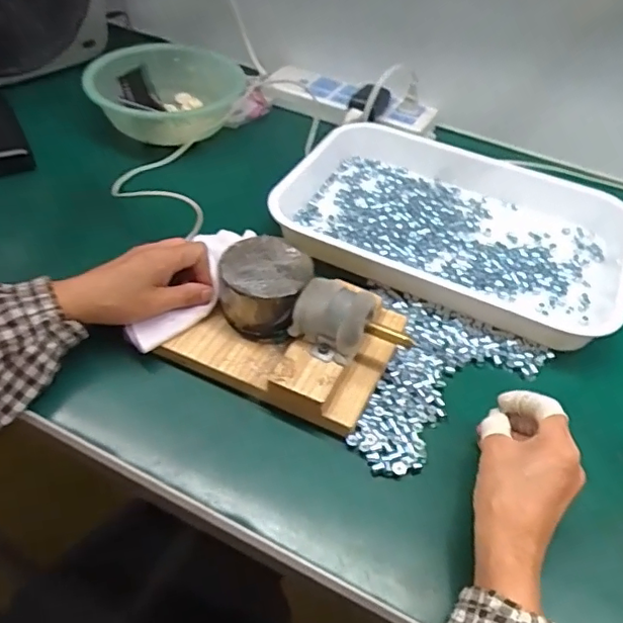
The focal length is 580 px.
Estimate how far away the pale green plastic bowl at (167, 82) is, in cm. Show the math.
Opposite edges: (82, 73), (245, 91)
Real span ~ 21.1 cm
Span in pixels = sqrt((245 - 82)**2 + (91 - 73)**2) = 164 px
Distance = focal length * real span / span in pixels = 580 * 21.1 / 164 = 74.6 cm
